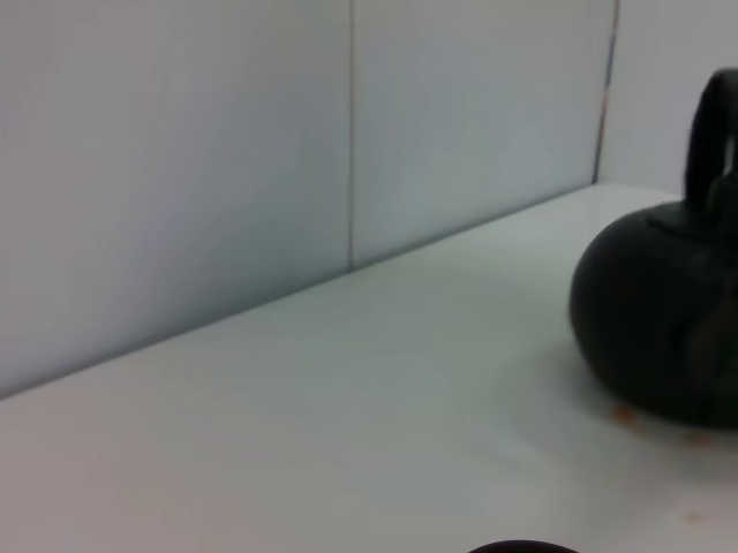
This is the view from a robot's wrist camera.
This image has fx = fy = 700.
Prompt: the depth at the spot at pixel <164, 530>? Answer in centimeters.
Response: 27.1 centimeters.

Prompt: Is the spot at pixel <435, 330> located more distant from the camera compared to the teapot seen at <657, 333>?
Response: yes

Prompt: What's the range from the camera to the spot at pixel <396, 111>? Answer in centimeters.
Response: It's roughly 54.9 centimeters from the lens.

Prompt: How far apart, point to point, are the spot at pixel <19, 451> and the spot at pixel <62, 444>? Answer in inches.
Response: Just about 0.7 inches.

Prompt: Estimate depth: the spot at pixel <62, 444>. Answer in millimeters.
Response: It's roughly 329 millimeters from the lens.

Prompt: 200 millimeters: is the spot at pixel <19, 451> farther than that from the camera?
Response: yes

